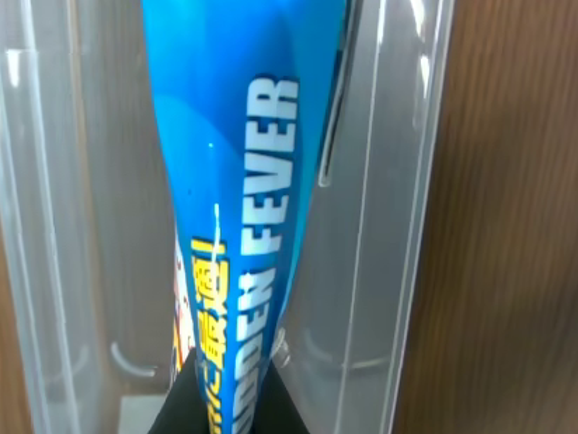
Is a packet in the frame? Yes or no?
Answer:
yes
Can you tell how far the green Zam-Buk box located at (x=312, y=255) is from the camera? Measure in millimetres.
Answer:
not in view
